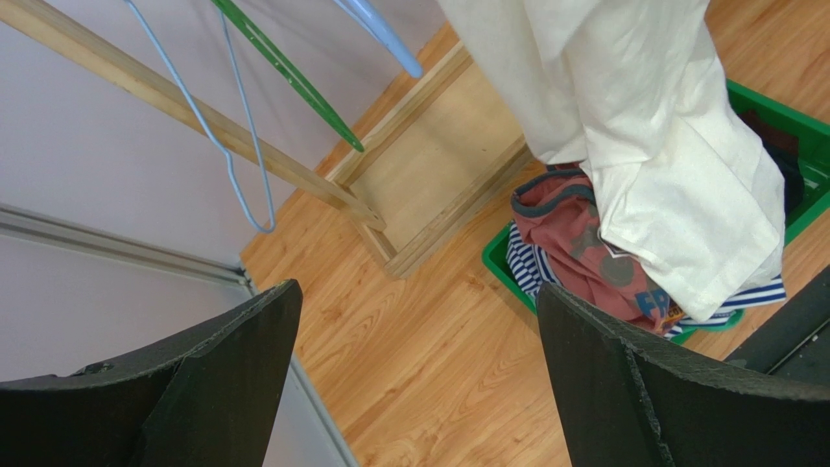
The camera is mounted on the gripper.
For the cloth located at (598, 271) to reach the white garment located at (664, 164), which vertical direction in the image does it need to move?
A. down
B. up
B. up
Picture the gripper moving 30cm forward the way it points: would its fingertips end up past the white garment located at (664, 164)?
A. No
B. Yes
B. Yes
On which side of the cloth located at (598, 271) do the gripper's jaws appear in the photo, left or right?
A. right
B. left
B. left
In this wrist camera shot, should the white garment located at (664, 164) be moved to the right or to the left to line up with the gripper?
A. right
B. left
B. left
